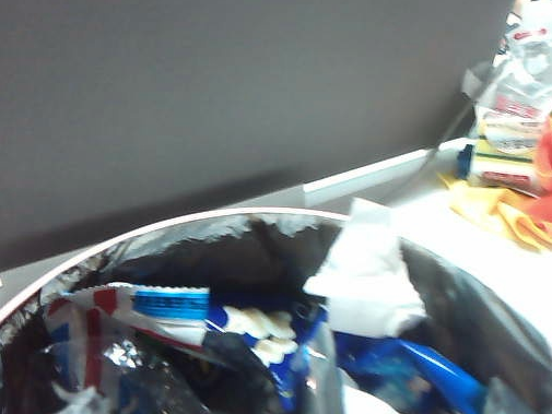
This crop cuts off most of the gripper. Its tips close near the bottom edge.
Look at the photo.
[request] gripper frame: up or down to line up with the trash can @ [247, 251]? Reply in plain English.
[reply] In the end effector's frame, the vertical direction toward the trash can @ [247, 251] is down.
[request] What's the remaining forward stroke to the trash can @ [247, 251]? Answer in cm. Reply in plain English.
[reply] The forward distance from the fingertips along the tool axis to the trash can @ [247, 251] is 15.9 cm.
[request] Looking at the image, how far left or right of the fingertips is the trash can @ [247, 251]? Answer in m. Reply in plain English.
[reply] In the left-right direction, the trash can @ [247, 251] is displaced from the claw by 0.043 m left.
